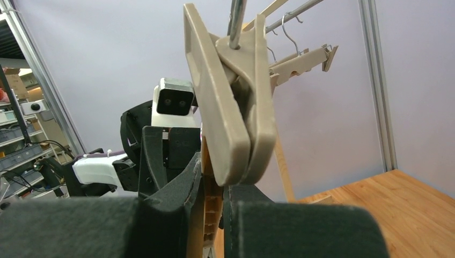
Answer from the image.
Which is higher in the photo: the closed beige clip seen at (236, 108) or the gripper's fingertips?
the closed beige clip seen at (236, 108)
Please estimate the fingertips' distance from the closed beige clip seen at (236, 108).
about 8.6 cm
